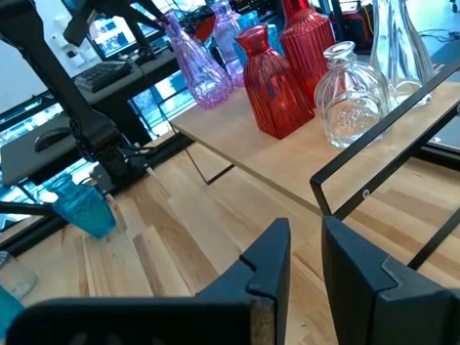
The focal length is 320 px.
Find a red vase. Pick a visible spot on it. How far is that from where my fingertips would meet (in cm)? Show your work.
Where the fingertips would meet: at (305, 230), depth ≈ 10.9 cm
Red vase: at (282, 110), depth ≈ 33.9 cm
Forward = object depth - fingertip depth = 33.9 - 10.9 = 23.0 cm
Right of the fingertips ≈ -0.2 cm
Down from the fingertips ≈ -8.9 cm
Distance = sqrt(forward^2 + right^2 + down^2) = sqrt(23.0^2 + (-0.2)^2 + (-8.9)^2) = 24.7 cm
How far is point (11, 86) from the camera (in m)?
2.608
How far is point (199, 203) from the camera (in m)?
0.582
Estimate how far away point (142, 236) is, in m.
0.567
